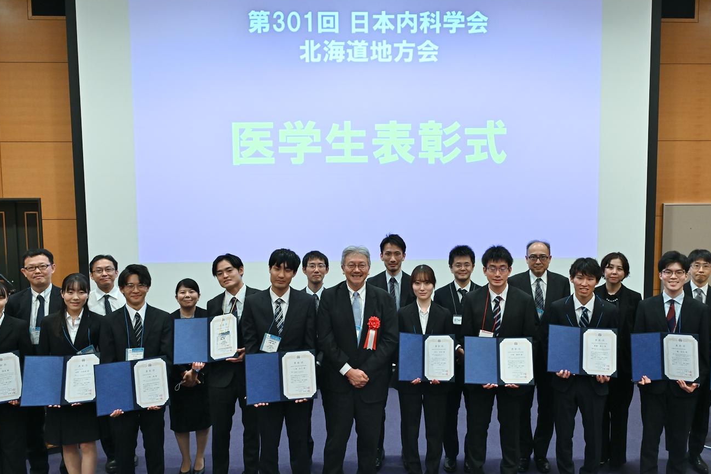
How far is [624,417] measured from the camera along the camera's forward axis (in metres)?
3.48

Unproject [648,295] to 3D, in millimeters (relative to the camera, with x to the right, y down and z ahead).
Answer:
(3319, 662, 5538)

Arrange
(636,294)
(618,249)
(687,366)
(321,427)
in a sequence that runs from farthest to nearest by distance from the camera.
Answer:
(618,249) > (321,427) > (636,294) > (687,366)

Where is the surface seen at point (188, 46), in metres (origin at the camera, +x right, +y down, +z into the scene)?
(-1.70, -1.93, 5.11)

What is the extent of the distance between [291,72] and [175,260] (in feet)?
7.50

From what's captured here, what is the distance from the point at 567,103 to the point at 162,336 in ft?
14.7

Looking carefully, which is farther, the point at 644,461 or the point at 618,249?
the point at 618,249

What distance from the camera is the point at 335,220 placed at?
206 inches

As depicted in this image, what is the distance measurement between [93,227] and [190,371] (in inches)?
106

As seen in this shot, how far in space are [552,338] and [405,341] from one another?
915mm

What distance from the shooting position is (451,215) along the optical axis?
524 cm

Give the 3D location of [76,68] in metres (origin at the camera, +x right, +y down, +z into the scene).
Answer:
(-2.81, -1.71, 5.11)

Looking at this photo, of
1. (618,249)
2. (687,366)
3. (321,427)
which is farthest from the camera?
(618,249)

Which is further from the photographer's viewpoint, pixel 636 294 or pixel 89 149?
pixel 89 149

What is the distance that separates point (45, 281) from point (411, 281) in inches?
102

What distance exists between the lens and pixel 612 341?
2944 millimetres

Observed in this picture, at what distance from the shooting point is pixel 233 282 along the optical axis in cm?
334

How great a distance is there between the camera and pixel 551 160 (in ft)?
17.1

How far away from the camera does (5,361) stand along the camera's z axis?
9.80ft

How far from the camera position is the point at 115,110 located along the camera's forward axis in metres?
5.14

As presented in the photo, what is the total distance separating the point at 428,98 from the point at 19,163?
15.4 ft

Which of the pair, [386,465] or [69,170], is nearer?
[386,465]

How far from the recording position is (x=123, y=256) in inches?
205
